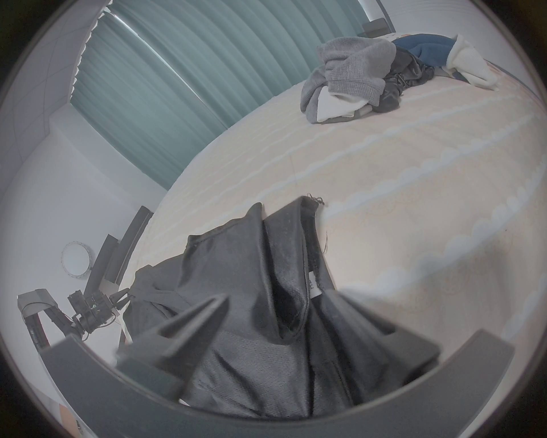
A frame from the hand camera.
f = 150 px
How far is the point at 206,169 located from the point at 228,87?
a) 208.9 cm
b) 766.8 cm
c) 109.1 cm
d) 400.3 cm
Answer: c) 109.1 cm
What's the spatial distance between the point at 274,209 and the point at 287,150?
a) 13.3 cm
b) 7.0 cm
c) 25.1 cm
Answer: a) 13.3 cm
How far back from the lens is the point at 191,145?
a) 154.3 cm
b) 286.8 cm
Answer: a) 154.3 cm
Is the point at 206,169 more distant from the camera than 44 cm?
a) Yes
b) No
Answer: a) Yes
what is distance of the point at 345,121 to the camera
a) 12.9 cm
b) 33.7 cm
c) 20.9 cm
d) 54.4 cm
Answer: c) 20.9 cm
From where this photo was taken, how far away is the point at 274,209?
a) 9.4 cm
b) 18.4 cm
Answer: b) 18.4 cm
